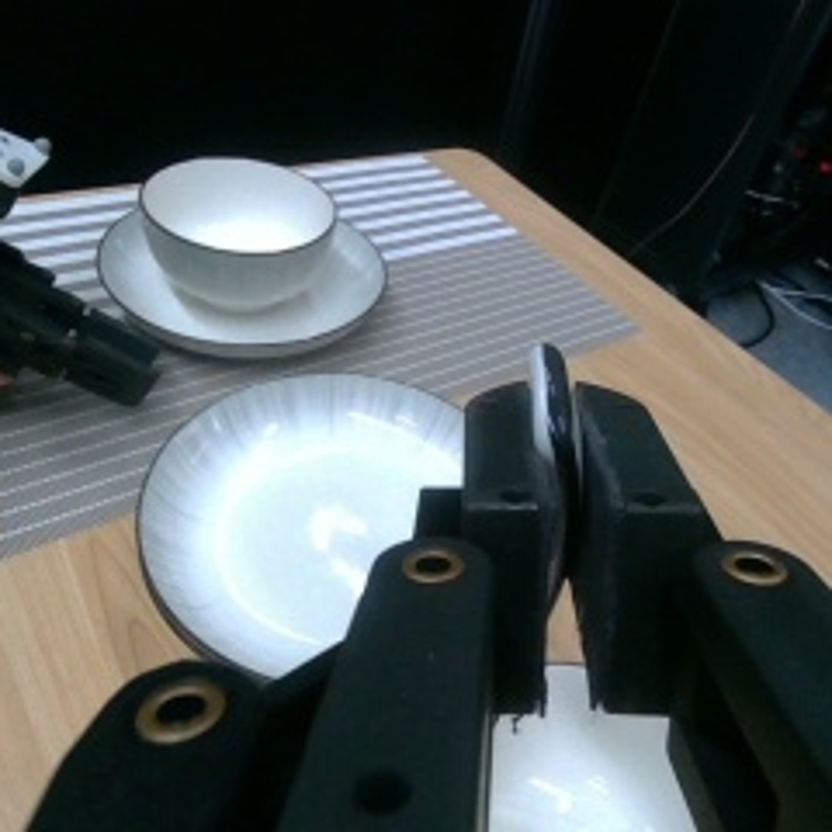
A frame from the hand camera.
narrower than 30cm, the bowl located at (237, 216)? Yes
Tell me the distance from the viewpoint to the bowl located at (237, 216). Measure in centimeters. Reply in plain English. Judging by eye, the bowl located at (237, 216) is 49.8cm from the camera.
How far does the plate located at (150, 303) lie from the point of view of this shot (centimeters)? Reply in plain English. The estimated depth of the plate located at (150, 303) from the camera is 46.5cm.
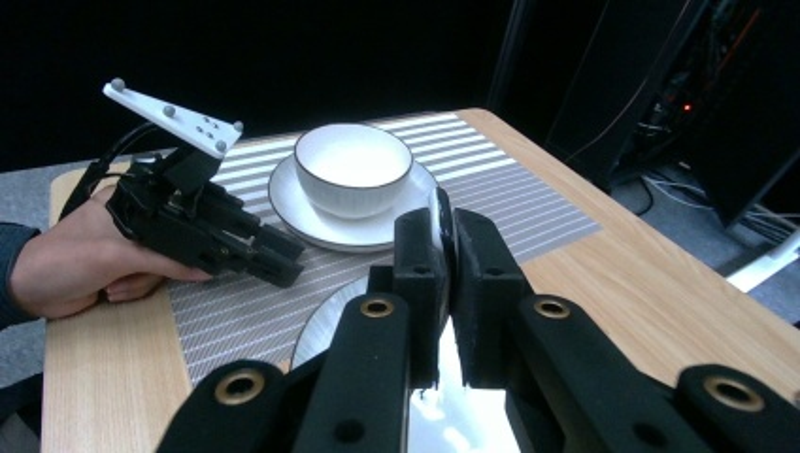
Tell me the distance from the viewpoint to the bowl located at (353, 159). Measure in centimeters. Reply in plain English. Judging by eye, the bowl located at (353, 159) is 44.7cm from the camera.
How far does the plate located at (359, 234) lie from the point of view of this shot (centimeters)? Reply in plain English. The estimated depth of the plate located at (359, 234) from the camera is 40.7cm.
